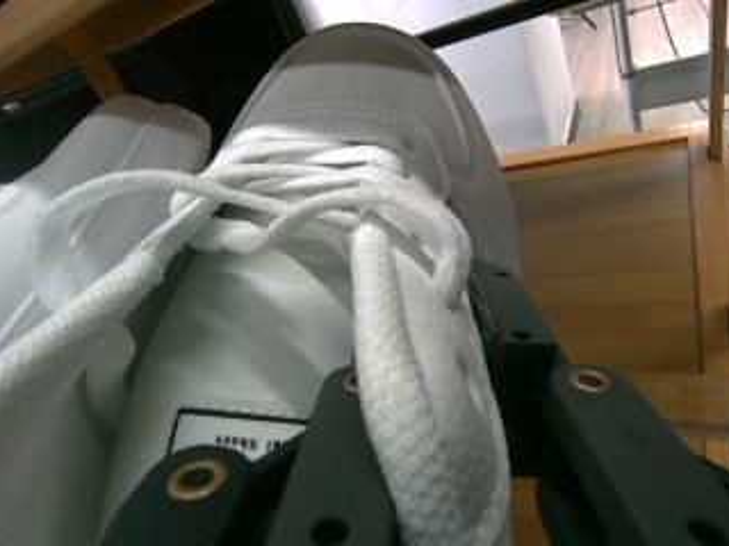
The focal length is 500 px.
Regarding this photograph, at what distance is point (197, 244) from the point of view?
0.130 meters

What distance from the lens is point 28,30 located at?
0.165 metres

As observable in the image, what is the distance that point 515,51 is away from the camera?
5.264 feet

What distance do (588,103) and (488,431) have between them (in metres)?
2.604

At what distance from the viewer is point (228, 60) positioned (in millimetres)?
1484

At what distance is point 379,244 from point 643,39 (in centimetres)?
189.0

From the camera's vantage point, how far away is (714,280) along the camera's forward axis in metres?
0.192

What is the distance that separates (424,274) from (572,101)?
2.503 m

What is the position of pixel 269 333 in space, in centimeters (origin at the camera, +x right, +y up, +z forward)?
(-2.1, -1.4, 11.6)

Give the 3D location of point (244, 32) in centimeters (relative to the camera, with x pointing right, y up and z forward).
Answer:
(-33.6, 68.3, 143.1)

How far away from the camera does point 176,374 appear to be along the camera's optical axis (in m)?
0.114

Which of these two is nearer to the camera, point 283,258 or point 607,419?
point 607,419

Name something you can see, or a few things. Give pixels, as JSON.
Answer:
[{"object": "thick lace", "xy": [402, 385]}]

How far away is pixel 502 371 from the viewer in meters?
0.079

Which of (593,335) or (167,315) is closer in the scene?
(167,315)

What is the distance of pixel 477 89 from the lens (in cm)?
173.3

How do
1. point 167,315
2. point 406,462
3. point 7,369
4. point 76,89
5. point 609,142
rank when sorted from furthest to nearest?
1. point 76,89
2. point 609,142
3. point 167,315
4. point 7,369
5. point 406,462

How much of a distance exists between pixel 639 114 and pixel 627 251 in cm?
162.8
